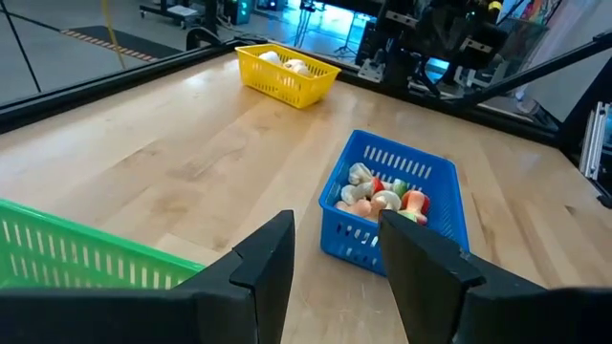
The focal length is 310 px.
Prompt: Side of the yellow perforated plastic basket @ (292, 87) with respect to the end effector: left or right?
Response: Left, judging by the image.

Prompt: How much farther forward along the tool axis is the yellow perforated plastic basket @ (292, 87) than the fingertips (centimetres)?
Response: Roughly 41.7 centimetres ahead of the tips.

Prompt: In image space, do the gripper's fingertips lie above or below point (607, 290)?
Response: The gripper's fingertips appear above point (607, 290) in the picture.

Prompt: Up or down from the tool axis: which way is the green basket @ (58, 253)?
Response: Move the gripper down.

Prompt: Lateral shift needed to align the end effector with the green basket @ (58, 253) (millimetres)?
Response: Looks like 152 millimetres to the left.

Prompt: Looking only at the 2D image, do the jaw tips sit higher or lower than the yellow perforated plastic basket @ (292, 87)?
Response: The jaw tips are lower in the 2D image.

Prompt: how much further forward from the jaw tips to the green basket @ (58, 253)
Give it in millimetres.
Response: 51 millimetres ahead.

